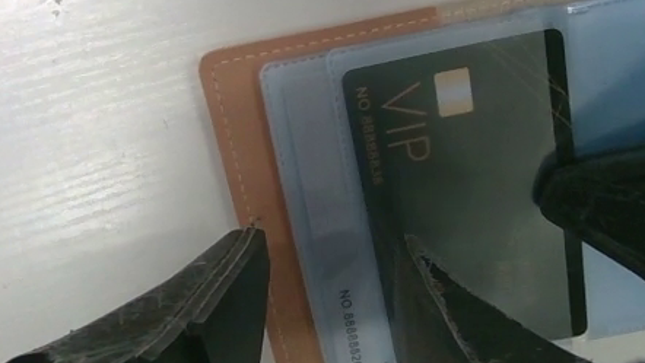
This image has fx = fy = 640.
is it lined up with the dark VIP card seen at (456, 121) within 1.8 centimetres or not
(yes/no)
no
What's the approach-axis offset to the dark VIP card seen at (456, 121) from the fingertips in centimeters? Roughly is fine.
3 centimetres
